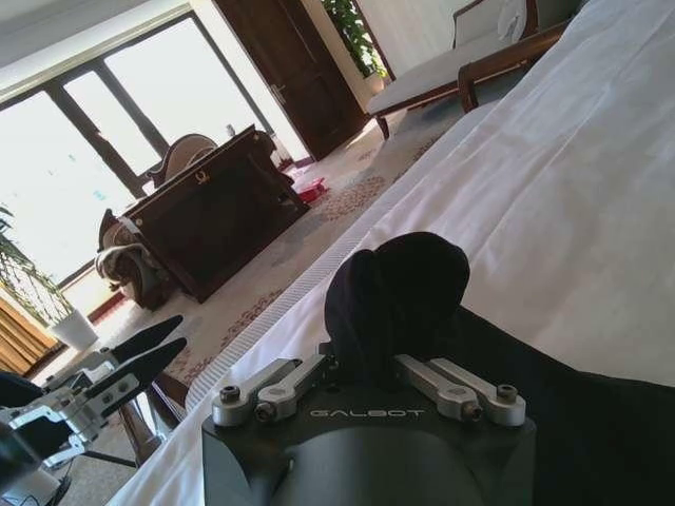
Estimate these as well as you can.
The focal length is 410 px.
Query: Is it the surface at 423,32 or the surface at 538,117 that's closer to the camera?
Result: surface at 538,117
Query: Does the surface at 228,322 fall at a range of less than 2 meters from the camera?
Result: Nope
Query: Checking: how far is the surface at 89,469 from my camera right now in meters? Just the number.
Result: 1.94
